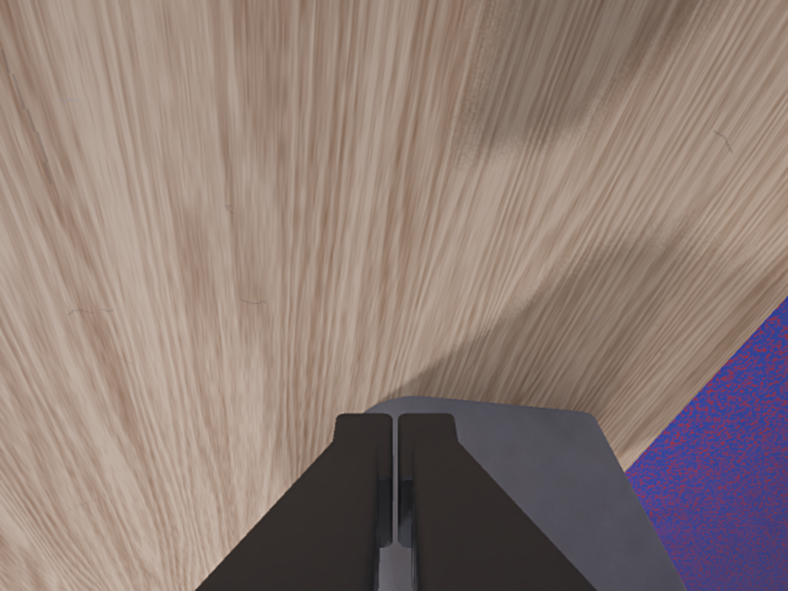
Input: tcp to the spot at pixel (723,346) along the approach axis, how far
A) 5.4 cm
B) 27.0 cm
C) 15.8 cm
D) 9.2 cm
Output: D
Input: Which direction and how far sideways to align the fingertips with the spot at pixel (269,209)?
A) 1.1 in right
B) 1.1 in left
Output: B
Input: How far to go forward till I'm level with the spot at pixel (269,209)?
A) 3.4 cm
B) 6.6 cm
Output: A
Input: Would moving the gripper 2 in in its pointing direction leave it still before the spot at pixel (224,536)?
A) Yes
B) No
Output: A
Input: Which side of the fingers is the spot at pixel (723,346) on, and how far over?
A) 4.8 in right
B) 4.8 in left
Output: A
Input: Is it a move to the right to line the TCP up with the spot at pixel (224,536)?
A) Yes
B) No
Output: B
